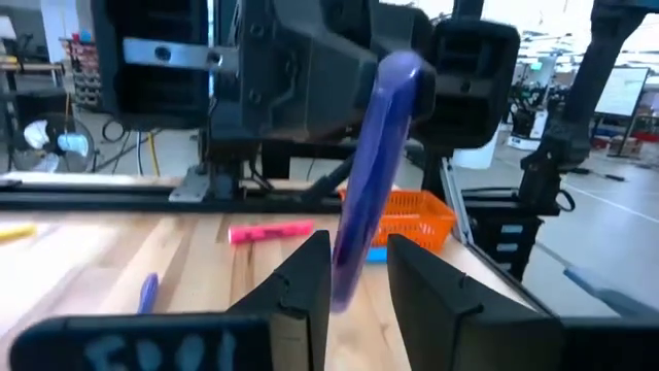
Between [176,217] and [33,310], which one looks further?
[176,217]

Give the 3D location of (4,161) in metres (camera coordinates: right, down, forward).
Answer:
(-2.837, -0.237, 2.858)

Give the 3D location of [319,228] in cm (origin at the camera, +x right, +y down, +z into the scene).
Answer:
(-1.9, 6.0, 50.5)

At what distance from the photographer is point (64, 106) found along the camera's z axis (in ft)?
10.437

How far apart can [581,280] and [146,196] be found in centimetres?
73.5

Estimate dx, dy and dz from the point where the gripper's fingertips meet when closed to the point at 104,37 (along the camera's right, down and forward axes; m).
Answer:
(-0.094, -0.074, 0.011)

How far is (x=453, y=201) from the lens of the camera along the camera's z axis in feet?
1.767

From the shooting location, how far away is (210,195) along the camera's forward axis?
1.764ft

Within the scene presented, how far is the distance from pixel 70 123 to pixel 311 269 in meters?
3.371

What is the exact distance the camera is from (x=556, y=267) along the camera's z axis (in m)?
2.096

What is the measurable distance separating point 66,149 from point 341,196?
2872 millimetres

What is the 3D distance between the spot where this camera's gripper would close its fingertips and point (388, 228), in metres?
0.346

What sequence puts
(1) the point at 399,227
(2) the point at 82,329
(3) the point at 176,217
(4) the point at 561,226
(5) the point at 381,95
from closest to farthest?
(2) the point at 82,329 → (5) the point at 381,95 → (1) the point at 399,227 → (3) the point at 176,217 → (4) the point at 561,226

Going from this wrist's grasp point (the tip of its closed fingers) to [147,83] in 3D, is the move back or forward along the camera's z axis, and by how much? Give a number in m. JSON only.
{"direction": "forward", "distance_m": 0.027}

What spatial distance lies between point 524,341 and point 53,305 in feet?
1.305

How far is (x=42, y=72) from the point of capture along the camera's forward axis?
383.5 centimetres

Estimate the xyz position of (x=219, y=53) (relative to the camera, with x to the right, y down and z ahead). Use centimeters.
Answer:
(-4.8, -5.8, 14.1)

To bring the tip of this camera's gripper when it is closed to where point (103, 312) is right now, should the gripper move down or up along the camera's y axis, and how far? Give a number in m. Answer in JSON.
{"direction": "down", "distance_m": 0.095}

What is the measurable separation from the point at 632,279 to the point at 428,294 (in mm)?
2777

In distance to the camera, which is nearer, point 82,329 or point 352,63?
point 82,329

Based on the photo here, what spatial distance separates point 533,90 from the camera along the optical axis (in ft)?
14.676

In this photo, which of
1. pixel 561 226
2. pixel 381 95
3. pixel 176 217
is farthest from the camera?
pixel 561 226

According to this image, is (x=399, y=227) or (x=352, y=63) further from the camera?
(x=399, y=227)

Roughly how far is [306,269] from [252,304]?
1.8 centimetres

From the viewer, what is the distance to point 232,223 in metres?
0.498

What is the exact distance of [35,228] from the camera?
0.430m

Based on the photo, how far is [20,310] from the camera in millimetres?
297
